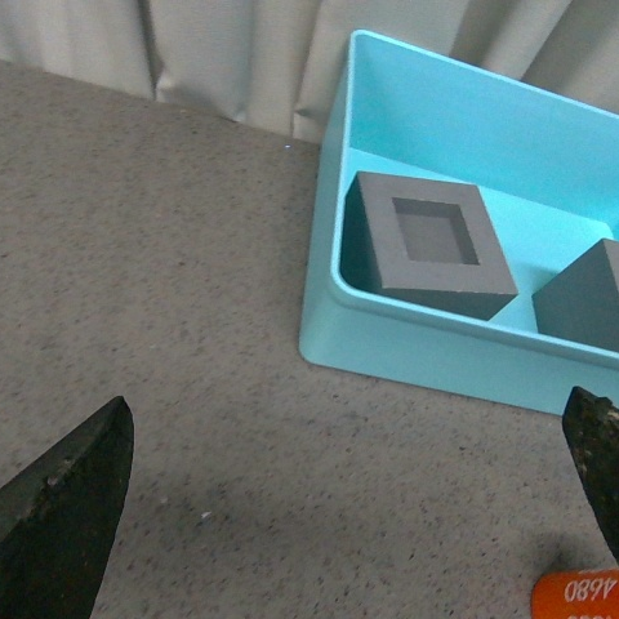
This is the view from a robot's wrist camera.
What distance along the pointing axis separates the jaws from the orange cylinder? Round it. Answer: Approx. 4 inches.
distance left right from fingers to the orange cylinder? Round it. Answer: Should be 5 inches to the right.
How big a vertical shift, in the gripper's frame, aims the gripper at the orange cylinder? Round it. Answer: The orange cylinder is 8 inches down.
